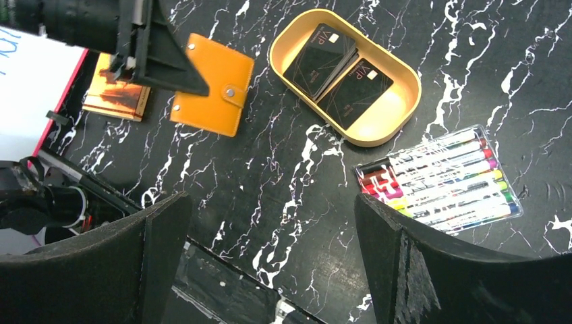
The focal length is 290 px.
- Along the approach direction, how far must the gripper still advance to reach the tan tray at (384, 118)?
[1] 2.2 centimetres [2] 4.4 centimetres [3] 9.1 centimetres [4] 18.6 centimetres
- [4]
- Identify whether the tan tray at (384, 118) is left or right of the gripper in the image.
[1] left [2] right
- [2]
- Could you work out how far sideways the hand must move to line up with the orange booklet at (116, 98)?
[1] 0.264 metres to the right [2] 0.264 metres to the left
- [2]
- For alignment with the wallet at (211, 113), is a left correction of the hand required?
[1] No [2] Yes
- [2]
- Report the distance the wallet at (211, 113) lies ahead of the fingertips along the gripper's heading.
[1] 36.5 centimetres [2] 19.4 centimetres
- [2]
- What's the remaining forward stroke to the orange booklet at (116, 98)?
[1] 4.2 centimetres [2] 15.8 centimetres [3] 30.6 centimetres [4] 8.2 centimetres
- [3]
